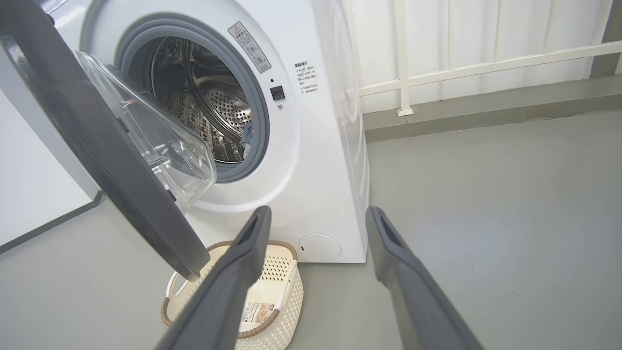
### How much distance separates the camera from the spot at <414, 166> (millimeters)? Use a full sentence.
Measured from the camera, the spot at <414, 166> is 916 mm away.

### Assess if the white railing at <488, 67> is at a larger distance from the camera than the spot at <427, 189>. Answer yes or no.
Yes.

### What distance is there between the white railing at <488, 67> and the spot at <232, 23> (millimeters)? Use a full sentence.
Between the white railing at <488, 67> and the spot at <232, 23>, the distance is 1121 mm.

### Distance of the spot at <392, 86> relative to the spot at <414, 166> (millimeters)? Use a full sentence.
A straight line from the spot at <414, 166> to the spot at <392, 86> would be 404 mm long.

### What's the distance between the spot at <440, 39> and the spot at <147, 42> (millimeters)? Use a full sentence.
The actual distance between the spot at <440, 39> and the spot at <147, 42> is close to 1073 mm.

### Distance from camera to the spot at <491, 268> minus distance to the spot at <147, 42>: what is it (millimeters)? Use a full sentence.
From the viewpoint, the spot at <491, 268> is farther than the spot at <147, 42> by approximately 101 mm.

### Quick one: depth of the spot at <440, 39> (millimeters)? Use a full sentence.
From the look of it, the spot at <440, 39> is 992 mm from the camera.

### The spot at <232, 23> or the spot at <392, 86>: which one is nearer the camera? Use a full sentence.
Between the spot at <392, 86> and the spot at <232, 23>, the nearer to the camera turns out to be the spot at <232, 23>.

